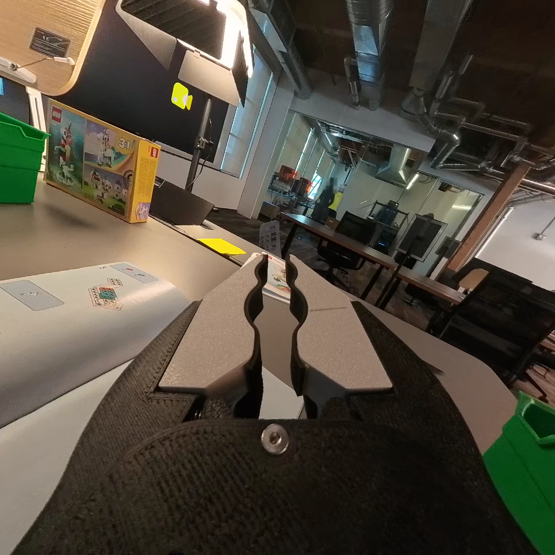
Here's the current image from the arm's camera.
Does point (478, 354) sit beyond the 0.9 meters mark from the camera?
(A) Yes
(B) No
(A) Yes
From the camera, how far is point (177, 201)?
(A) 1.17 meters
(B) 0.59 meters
(B) 0.59 meters
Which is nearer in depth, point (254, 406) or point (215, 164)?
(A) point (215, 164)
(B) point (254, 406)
(B) point (254, 406)
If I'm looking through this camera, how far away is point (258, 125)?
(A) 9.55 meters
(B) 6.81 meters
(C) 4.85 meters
(C) 4.85 meters
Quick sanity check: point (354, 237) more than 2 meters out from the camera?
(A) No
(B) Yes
(B) Yes
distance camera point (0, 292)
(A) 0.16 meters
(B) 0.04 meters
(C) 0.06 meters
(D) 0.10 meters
(A) 0.16 meters
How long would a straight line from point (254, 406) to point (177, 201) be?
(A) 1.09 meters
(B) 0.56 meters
(B) 0.56 meters
